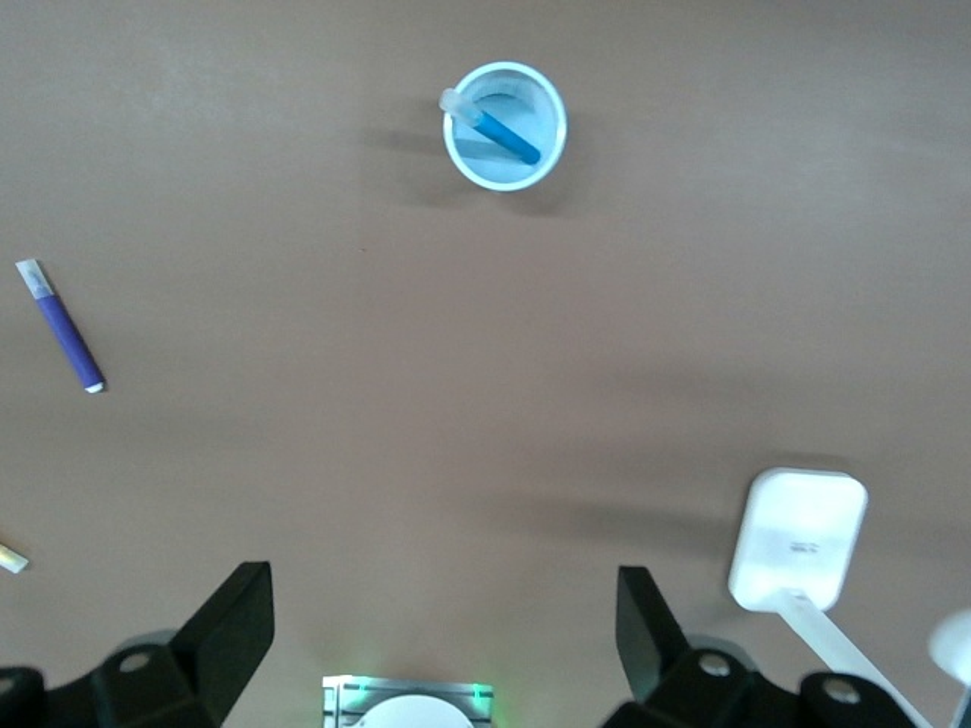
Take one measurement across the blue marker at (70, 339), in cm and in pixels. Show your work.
True size ≈ 13.4 cm
Endpoints: (26, 261), (100, 392)
Size in pixels = √((100 − 26)² + (392 − 261)²) = 150 px
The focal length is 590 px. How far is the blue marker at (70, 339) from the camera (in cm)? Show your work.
Depth = focal length × true size ÷ size in pixels = 590 × 13.4 ÷ 150 = 52.7 cm
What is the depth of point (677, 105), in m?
0.52
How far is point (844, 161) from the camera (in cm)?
54.0
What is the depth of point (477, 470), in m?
0.61
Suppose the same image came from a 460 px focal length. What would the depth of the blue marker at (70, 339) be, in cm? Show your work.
Depth = focal length × true size ÷ size in pixels = 460 × 13.4 ÷ 150 = 41.1 cm
